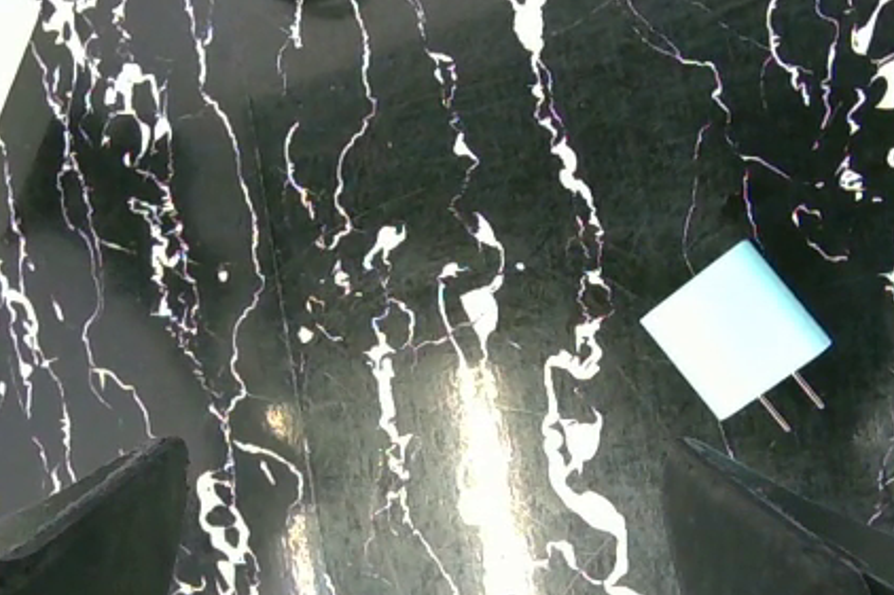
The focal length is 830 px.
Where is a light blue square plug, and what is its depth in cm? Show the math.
Location: (736, 327)
Endpoints: (692, 277), (778, 384)
Size in pixels = √((778 - 692)² + (384 - 277)²) = 137 px
Physical size ≈ 4.2 cm
Distance = focal length · physical size / size in pixels = 830 · 4.2 / 137 = 25.4 cm
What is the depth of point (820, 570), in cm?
8.9
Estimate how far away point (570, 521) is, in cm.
31.4
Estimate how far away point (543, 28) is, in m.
0.301
